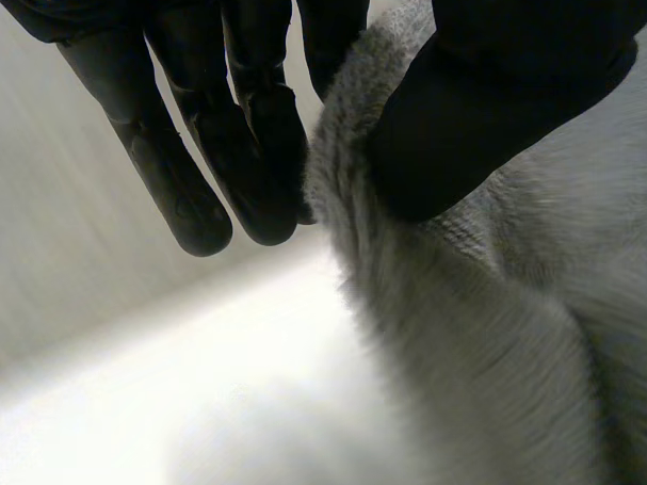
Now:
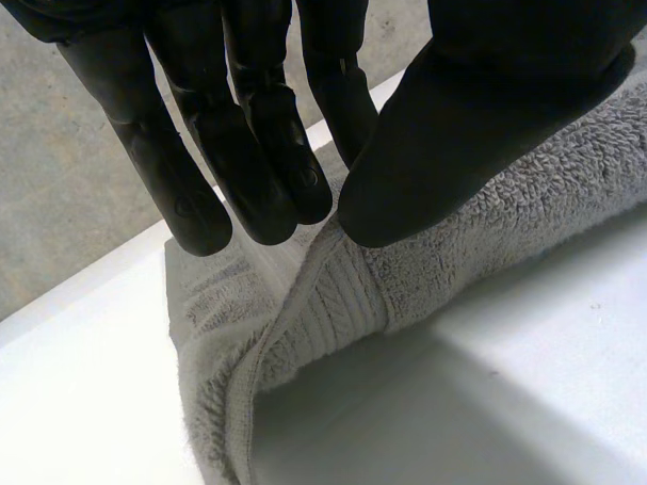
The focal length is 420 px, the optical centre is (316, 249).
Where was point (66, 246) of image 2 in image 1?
out of view
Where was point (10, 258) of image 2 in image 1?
out of view
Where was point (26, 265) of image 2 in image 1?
out of view
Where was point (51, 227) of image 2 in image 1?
out of view
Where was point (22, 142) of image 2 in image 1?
out of view
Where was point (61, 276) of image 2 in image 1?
out of view
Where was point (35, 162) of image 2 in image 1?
out of view
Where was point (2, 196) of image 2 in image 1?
out of view
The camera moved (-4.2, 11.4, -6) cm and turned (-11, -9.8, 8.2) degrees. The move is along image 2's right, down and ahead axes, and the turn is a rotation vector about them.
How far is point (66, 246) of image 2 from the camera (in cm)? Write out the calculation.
Same point in image 1: out of view, so can't triangulate
Depth by eye ~ 59.6 cm
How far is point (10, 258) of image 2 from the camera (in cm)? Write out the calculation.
Same point in image 1: out of view, so can't triangulate
Depth by eye ~ 57.5 cm
